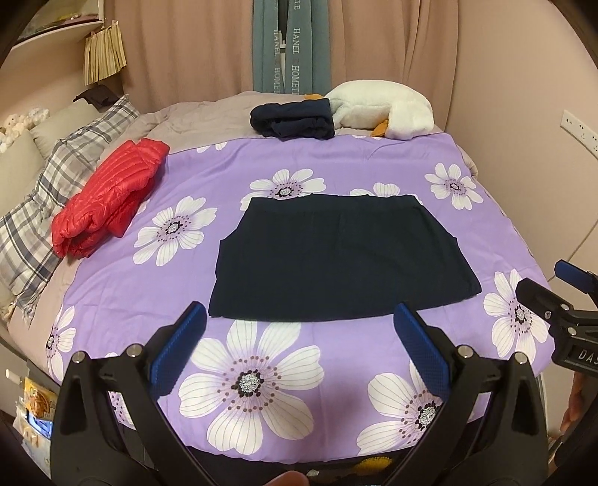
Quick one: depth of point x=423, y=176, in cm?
70.6
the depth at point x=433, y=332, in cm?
7.8
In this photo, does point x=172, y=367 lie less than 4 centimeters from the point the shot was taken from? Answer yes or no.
No.
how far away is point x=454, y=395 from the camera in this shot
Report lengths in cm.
4.5
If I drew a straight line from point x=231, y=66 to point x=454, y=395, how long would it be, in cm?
154.9
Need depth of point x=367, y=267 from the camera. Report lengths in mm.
446
